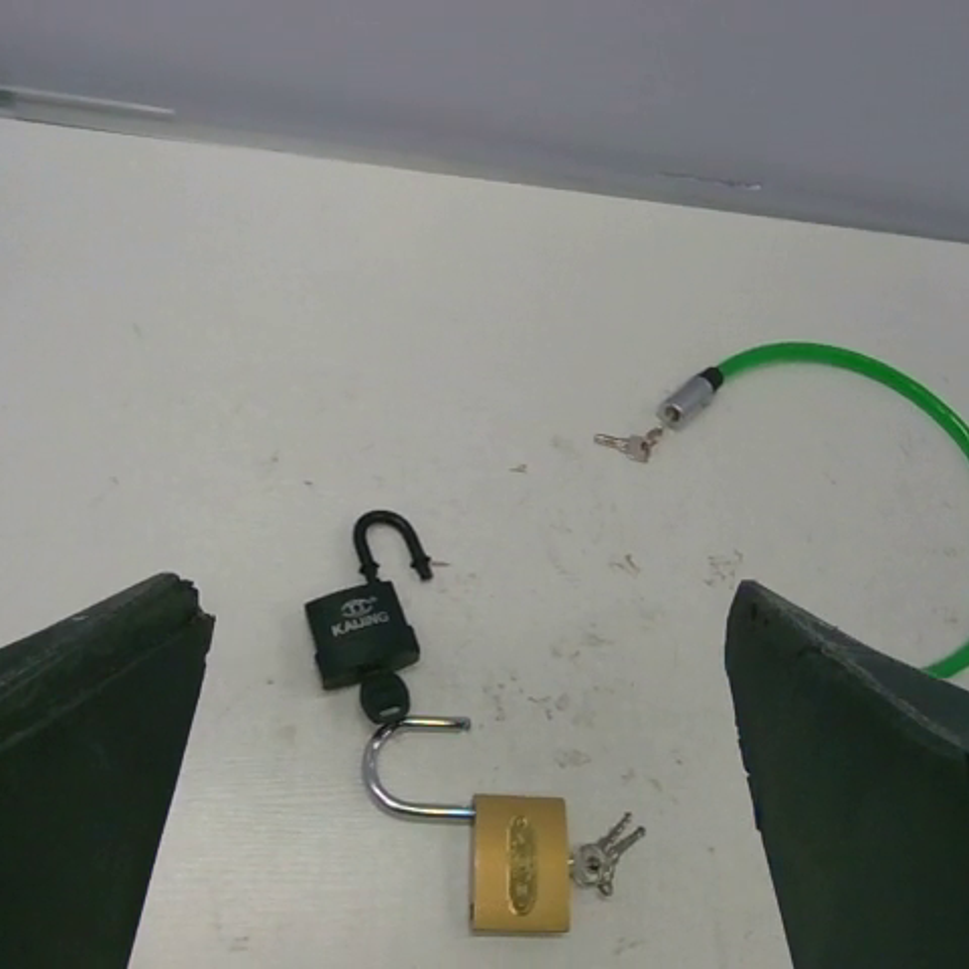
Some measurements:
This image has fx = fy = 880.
Taken left-right from the claw, the brass padlock @ [519, 883] is located 2.1 centimetres right.
The black lock @ [364, 636] lies ahead of the gripper tips, along the gripper axis, by 16.4 centimetres.
Counting only the direction the gripper points, the key @ [596, 856] is ahead of the jaw tips by 6.8 centimetres.
